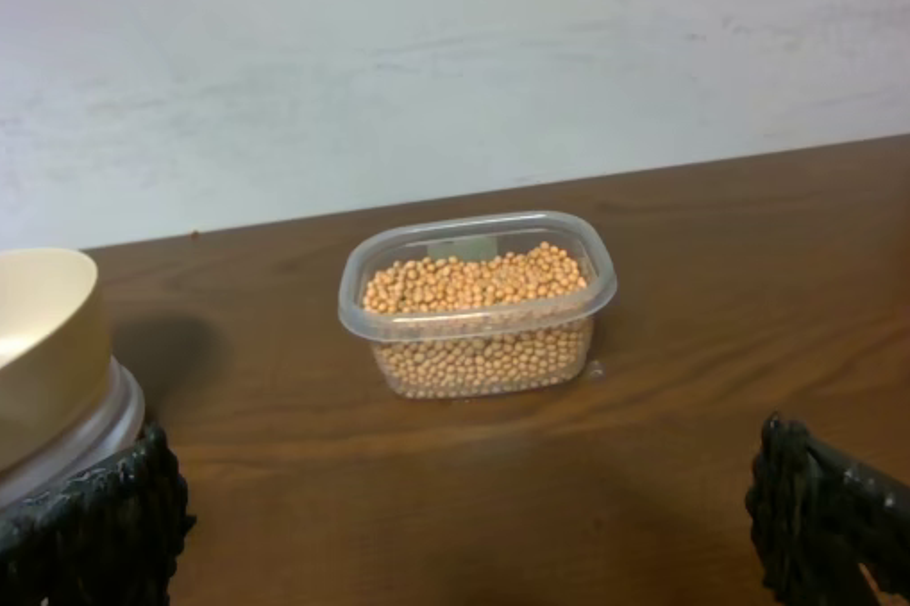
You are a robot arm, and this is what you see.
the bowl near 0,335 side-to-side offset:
Left 0.299 m.
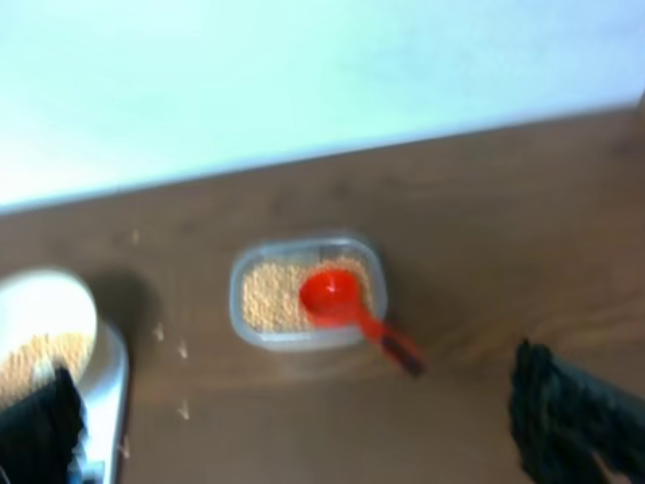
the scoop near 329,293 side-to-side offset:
Right 0.049 m.
